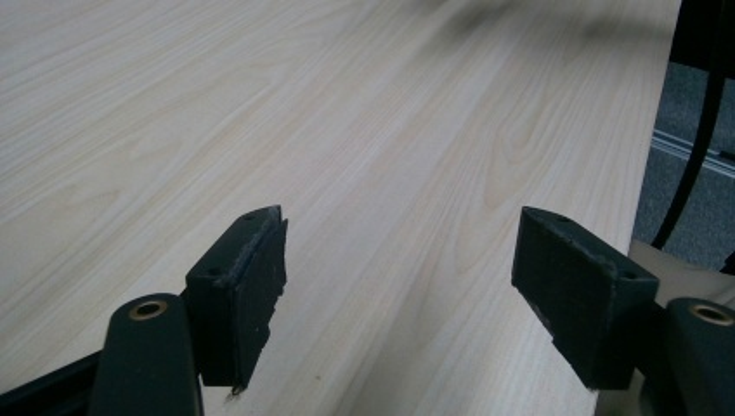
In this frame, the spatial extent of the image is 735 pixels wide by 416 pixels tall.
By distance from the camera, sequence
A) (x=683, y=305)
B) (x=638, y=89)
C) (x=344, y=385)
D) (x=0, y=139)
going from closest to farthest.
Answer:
1. (x=683, y=305)
2. (x=344, y=385)
3. (x=0, y=139)
4. (x=638, y=89)

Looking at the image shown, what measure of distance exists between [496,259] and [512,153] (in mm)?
73

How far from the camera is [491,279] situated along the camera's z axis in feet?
0.571

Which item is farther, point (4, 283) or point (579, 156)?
point (579, 156)

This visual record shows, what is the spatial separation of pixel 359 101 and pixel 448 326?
0.149 m

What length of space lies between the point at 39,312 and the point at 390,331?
148 millimetres

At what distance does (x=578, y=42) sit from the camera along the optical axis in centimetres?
29.1

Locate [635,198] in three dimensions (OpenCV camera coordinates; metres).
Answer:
(0.146, -0.005, 0.204)

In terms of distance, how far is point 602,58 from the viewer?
28.0cm

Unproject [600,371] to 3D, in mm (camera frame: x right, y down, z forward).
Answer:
(45, 32, 73)

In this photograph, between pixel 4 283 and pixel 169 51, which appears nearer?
pixel 4 283

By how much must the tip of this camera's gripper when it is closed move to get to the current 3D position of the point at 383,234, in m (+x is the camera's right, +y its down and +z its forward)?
(-0.002, 0.006, 0.072)

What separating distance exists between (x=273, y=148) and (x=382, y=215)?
0.076m

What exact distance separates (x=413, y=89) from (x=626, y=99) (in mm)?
145

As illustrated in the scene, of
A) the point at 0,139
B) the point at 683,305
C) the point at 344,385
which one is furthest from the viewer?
the point at 0,139

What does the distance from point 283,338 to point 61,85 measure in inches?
8.87

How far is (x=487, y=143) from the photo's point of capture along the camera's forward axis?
0.224 meters

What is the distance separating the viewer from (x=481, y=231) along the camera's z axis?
0.620 feet

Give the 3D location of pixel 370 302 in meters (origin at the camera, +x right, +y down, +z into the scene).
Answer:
(0.001, 0.041, 0.166)

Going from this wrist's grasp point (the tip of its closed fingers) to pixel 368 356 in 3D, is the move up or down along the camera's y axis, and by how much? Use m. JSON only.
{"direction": "down", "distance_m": 0.053}

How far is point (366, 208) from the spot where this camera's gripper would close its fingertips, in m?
0.082

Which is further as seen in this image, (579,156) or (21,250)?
(579,156)

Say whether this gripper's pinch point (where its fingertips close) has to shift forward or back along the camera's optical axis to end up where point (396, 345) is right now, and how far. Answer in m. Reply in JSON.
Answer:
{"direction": "forward", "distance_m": 0.042}

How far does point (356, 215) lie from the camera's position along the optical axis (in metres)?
0.192

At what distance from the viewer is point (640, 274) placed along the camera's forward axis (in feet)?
0.224

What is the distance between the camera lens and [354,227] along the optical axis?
0.188m

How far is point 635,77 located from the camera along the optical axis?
268 millimetres
